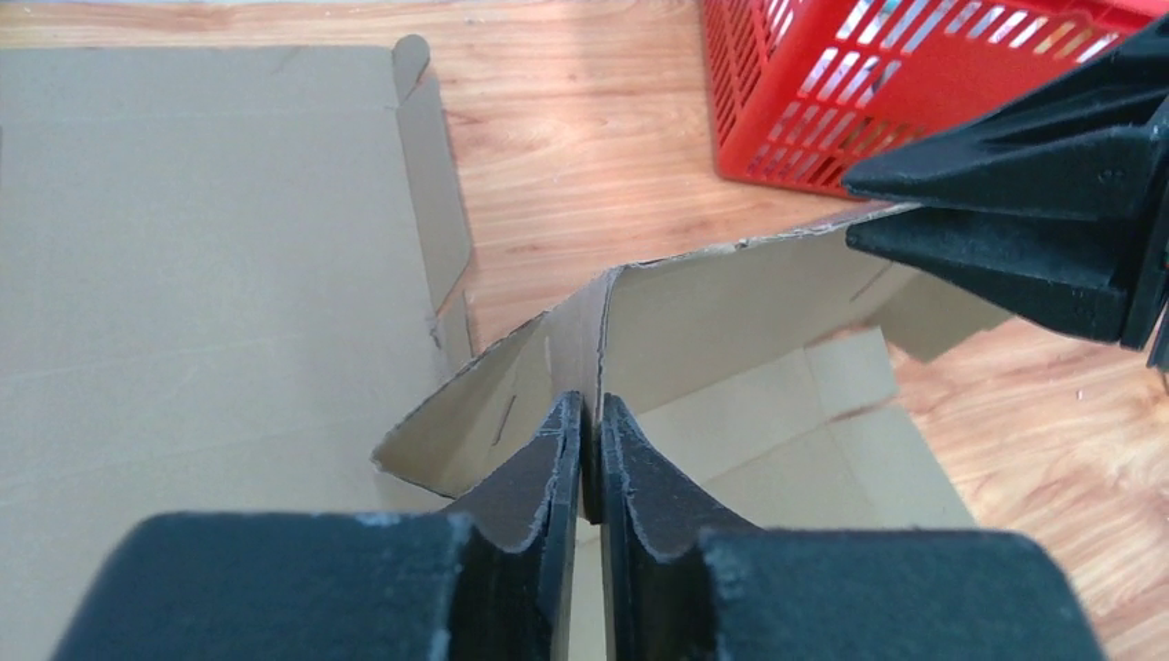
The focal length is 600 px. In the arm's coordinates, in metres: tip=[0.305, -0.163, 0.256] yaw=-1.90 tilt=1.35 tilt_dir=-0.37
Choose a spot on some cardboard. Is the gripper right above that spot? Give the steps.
Cardboard: at (237, 241)
Where the gripper would land: (589, 406)
Offset right in the image: about -0.195 m
Offset up in the image: about 0.178 m
Image right, in the arm's axes = (cos(yaw), sin(yaw)) = (cos(-1.90), sin(-1.90)) = (-0.323, -0.946)
Image up, in the arm's axes = (-sin(yaw), cos(yaw)) = (0.946, -0.323)
Move = offset right * image right + offset up * image up = -0.195 * (-0.323, -0.946) + 0.178 * (0.946, -0.323) = (0.231, 0.127) m
Goal = tip + move = (0.305, -0.163) + (0.231, 0.127) = (0.536, -0.036) m
Distance to move = sqrt(0.231^2 + 0.127^2) = 0.264 m
Lined up (within 0.02 m)? 0.264 >= 0.02, so no
